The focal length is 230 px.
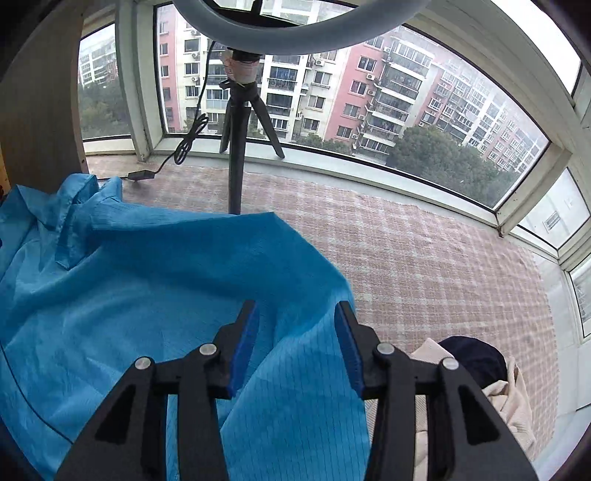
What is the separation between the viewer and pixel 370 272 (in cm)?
30.3

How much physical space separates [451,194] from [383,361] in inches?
20.45

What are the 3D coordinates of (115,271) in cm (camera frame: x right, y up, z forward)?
(-22.7, -3.3, 21.9)

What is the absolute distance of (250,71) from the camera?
0.173 metres

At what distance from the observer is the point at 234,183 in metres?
0.271

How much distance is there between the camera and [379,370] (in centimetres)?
7.0

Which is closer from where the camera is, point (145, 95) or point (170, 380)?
point (170, 380)

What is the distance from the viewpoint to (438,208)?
1.382 feet

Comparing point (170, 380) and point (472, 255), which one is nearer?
point (170, 380)

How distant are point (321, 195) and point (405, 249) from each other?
0.164 metres

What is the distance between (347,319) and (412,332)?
8.92 inches

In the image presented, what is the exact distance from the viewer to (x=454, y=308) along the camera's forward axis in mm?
292

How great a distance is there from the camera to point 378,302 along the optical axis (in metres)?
0.280

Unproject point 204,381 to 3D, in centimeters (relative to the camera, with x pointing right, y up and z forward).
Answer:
(-3.0, -4.4, 6.0)

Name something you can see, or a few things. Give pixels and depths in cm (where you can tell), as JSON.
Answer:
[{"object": "checked pink tablecloth", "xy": [425, 259], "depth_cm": 33.3}, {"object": "beige garment", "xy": [506, 400]}, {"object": "ring-light tripod", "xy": [236, 148]}]

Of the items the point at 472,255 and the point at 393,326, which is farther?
the point at 472,255

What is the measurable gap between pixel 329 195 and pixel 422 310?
23.6 centimetres

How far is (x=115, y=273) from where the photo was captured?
0.718 feet
